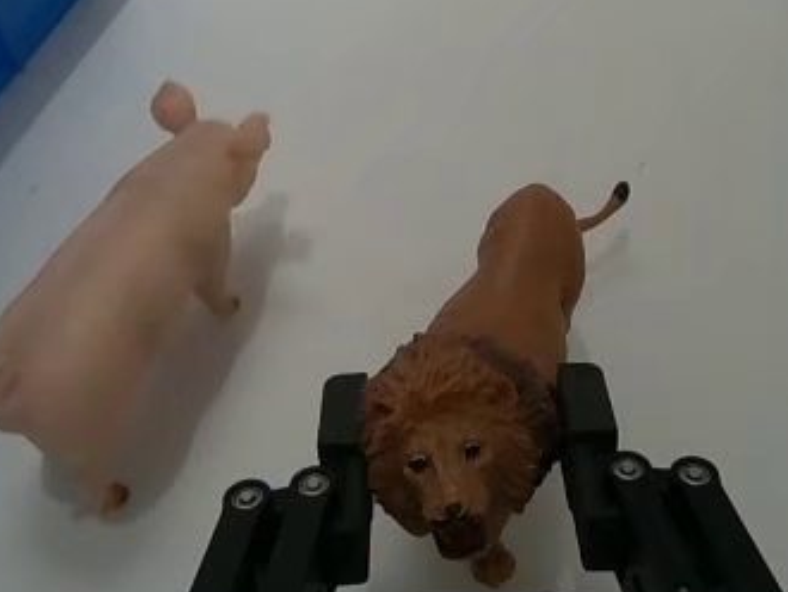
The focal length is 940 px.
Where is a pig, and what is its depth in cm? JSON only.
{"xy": [68, 354], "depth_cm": 17.4}
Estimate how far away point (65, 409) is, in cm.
17.4
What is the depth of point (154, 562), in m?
0.195
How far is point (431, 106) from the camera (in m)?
0.287
